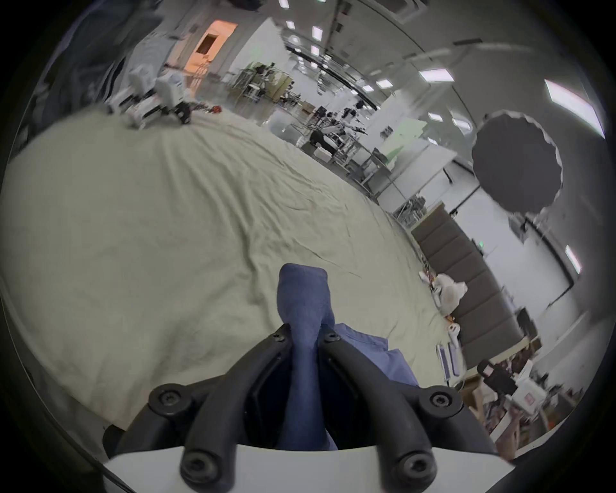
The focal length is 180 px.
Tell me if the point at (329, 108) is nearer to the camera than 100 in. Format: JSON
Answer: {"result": false}
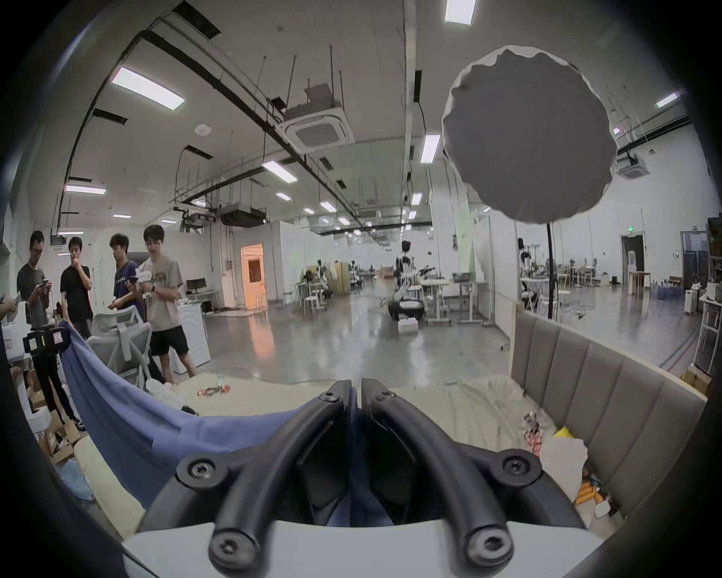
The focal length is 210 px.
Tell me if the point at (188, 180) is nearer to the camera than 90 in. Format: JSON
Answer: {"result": false}
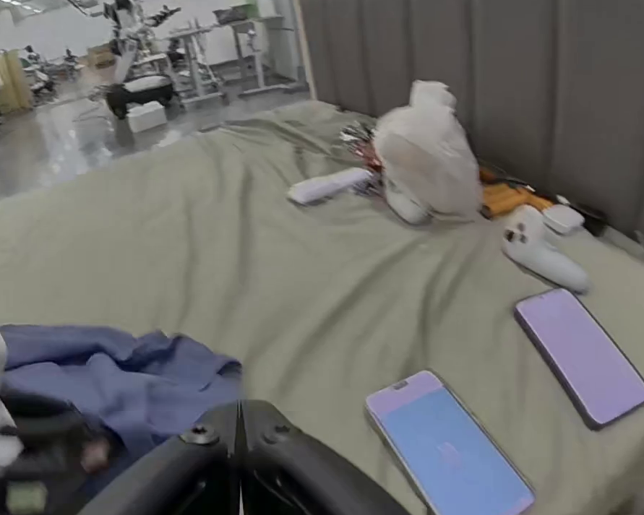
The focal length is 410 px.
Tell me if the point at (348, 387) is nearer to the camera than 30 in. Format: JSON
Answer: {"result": true}
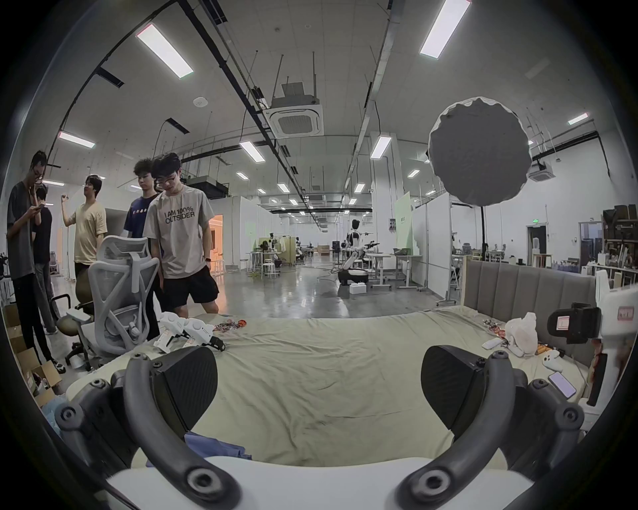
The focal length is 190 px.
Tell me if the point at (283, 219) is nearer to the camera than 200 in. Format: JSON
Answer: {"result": false}
